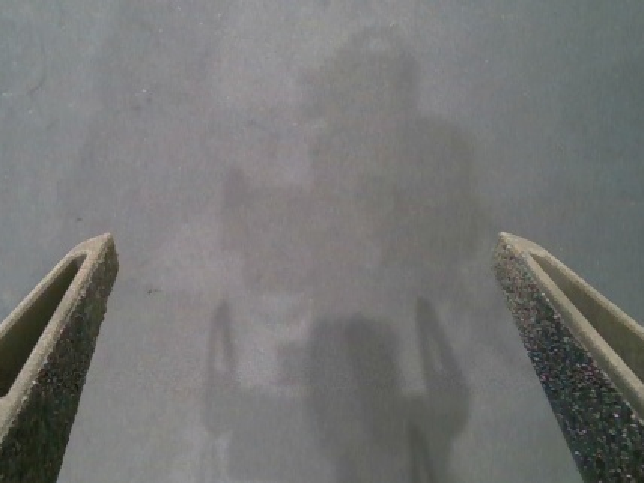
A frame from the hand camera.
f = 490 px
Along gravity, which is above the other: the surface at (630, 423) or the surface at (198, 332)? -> the surface at (630, 423)
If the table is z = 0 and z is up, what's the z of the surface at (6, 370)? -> approx. 6.8 inches
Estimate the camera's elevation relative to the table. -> approx. 10.0 inches
